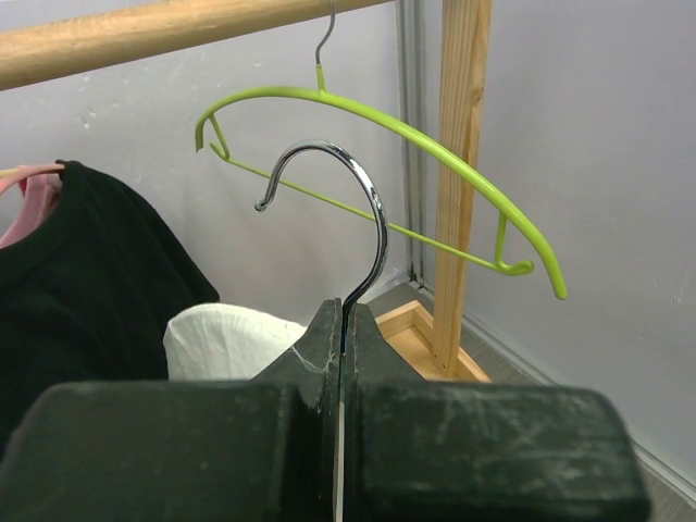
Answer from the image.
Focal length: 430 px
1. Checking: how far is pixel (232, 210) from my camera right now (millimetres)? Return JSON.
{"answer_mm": 623}
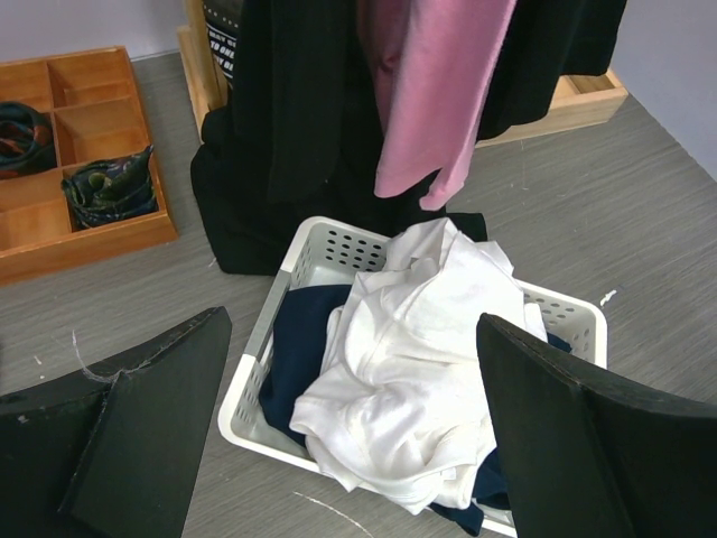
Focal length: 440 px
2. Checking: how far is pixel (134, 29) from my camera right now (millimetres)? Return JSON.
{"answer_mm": 569}
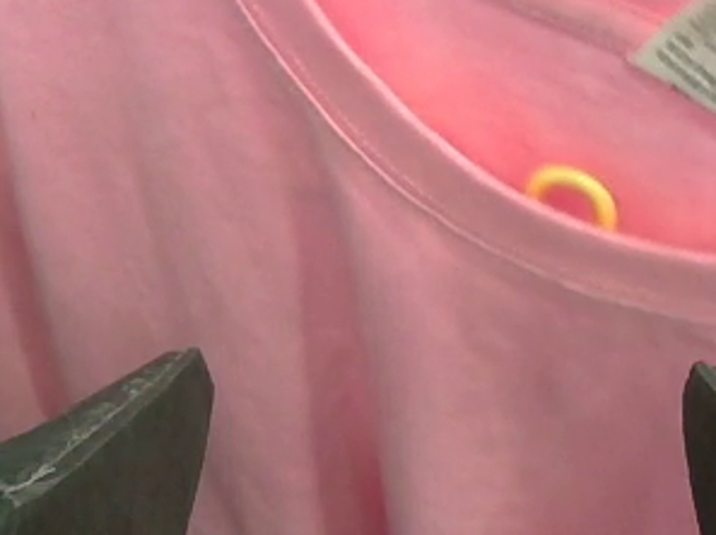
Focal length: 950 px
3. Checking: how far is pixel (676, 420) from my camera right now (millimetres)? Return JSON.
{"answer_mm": 229}
